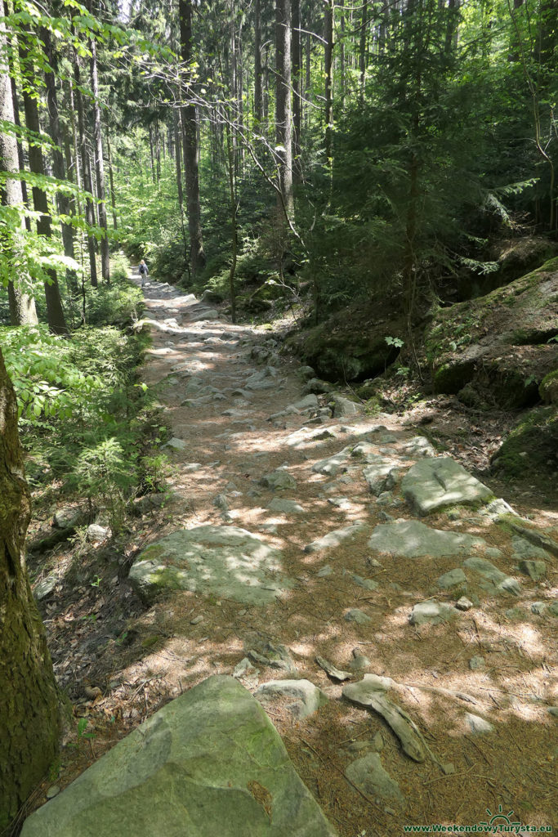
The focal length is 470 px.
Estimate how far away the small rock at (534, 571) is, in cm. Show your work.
Edges: (519, 567), (546, 567)
Physical size: about 19.5 cm
Size in the image = 546 - 519 = 27 px
Distance = focal length * physical size / size in the image = 470 * 19.5 / 27 = 339.4 cm
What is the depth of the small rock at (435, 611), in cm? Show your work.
Edges: (408, 615), (457, 610)
Physical size: about 32.1 cm
Size in the image = sqrt((457 - 408)^2 + (615 - 610)^2) = 49 px
Distance = focal length * physical size / size in the image = 470 * 32.1 / 49 = 307.9 cm
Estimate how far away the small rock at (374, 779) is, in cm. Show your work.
Edges: (366, 753), (400, 805)
Physical size: about 26.6 cm
Size in the image = sqrt((400 - 366)^2 + (805 - 753)^2) = 62 px
Distance = focal length * physical size / size in the image = 470 * 26.6 / 62 = 201.6 cm
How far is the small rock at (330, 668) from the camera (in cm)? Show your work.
Edges: (315, 658), (351, 678)
Physical size: about 23.5 cm
Size in the image = sqrt((351 - 315)^2 + (678 - 658)^2) = 41 px
Distance = focal length * physical size / size in the image = 470 * 23.5 / 41 = 269.4 cm
